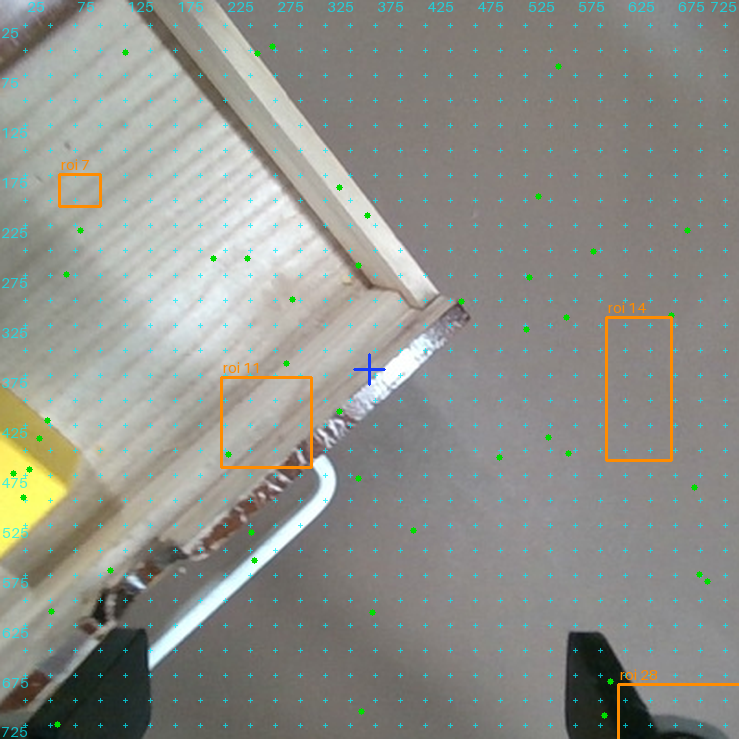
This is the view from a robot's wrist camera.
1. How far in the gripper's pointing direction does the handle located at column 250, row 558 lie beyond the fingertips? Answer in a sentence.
The approach depth from the fingertips to the handle located at column 250, row 558 is about 5.6 inches.
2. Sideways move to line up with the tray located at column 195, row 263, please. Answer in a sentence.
The left-right offset of the tray located at column 195, row 263 with respect to the end effector is 3.1 inches left.
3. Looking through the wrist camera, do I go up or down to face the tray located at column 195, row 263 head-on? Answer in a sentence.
In the wrist camera frame, the gripper points at the tray located at column 195, row 263 by going up.
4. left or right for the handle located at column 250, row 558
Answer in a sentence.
To line up with the handle located at column 250, row 558, the gripper must shift left.
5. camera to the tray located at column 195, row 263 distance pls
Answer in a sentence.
The distance between the lens and the tray located at column 195, row 263 is 12.1 inches.
